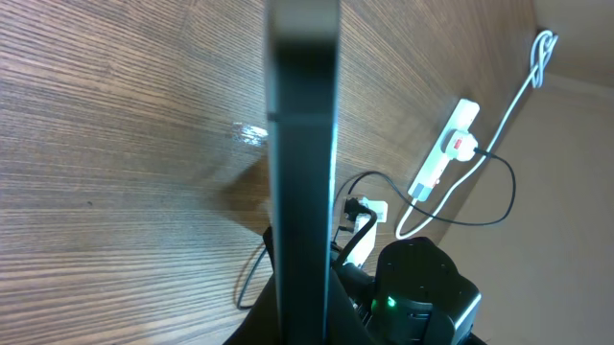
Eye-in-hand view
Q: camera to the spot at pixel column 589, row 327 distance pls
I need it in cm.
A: The z-distance from the camera to the spot at pixel column 589, row 327 is 71.2cm.
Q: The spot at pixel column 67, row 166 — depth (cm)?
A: The spot at pixel column 67, row 166 sits 20.8cm from the camera.
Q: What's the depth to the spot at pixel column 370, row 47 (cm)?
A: Looking through the camera, the spot at pixel column 370, row 47 is about 34.8cm away.
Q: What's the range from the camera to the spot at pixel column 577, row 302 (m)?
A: In this image, the depth of the spot at pixel column 577, row 302 is roughly 0.729m.
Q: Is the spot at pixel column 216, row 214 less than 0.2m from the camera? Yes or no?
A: No.
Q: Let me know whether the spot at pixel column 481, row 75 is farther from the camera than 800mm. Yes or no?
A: No.
